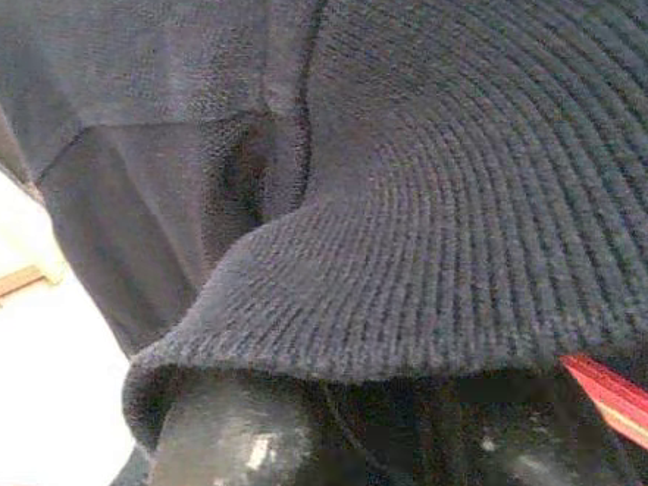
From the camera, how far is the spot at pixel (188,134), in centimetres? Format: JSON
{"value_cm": 10.6}
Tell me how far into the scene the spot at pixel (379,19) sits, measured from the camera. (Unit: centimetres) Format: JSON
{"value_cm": 6.7}
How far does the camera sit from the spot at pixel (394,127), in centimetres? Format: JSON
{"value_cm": 7.0}
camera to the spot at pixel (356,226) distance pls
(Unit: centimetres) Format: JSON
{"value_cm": 6.3}
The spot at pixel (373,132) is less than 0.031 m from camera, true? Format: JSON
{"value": false}
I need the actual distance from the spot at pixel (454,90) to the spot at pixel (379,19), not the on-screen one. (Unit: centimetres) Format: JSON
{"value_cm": 1.2}
